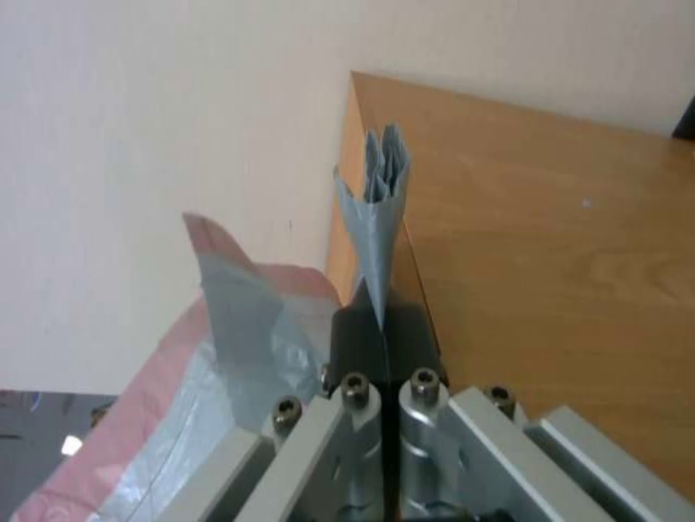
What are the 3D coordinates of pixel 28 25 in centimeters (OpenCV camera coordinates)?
(-27.1, -15.1, 29.6)

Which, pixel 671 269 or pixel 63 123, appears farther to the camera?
pixel 63 123

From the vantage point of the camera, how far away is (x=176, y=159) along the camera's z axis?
0.366 m

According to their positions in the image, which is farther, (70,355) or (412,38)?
(70,355)

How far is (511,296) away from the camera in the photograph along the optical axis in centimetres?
18.5

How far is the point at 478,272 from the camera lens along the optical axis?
192 mm

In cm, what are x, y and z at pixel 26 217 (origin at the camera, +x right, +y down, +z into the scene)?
(-34.7, -3.6, 37.5)

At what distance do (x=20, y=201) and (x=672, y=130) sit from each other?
74.1 centimetres

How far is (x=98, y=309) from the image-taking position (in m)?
0.444

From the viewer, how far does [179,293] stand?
44.8cm

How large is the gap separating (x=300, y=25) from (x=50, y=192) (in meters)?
0.293

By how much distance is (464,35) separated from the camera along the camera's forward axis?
0.341 m

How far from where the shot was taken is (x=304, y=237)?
0.429m

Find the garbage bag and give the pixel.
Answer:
(379, 210)

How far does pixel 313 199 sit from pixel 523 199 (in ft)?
0.754

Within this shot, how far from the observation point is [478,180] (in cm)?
25.3

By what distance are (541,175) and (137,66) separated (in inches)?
14.09

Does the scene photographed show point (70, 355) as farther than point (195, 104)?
Yes
